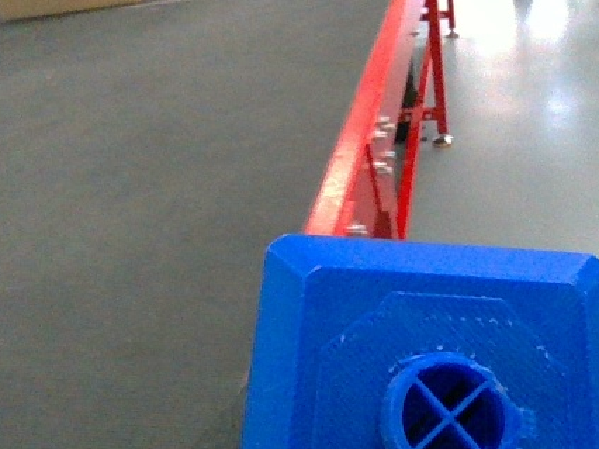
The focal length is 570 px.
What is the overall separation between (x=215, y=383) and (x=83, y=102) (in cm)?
72.5

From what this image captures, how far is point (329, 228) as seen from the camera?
19.24 inches

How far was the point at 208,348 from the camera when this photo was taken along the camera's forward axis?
1.354 feet

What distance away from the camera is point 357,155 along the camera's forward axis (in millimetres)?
613

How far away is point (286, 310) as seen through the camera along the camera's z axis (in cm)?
6.7

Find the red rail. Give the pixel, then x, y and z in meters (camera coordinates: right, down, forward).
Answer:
(371,125), at (0.086, -0.116, 0.672)

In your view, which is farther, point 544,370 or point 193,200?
point 193,200

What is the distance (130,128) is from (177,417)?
549 mm

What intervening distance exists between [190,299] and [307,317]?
0.41m

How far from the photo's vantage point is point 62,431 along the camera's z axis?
0.38 metres

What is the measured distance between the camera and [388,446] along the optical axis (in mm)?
60

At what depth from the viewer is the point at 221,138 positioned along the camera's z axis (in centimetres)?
73.3

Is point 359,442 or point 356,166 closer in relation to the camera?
point 359,442

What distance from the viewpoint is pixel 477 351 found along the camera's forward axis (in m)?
0.06

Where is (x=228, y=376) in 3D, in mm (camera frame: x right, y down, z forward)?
(-47, 103, 385)

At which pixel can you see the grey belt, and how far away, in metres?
[83,251], 0.570 metres

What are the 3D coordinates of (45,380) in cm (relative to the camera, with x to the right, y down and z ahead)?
(-18.2, 11.4, 42.5)

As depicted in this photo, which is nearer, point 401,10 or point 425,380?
point 425,380

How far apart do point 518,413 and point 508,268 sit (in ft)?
0.06
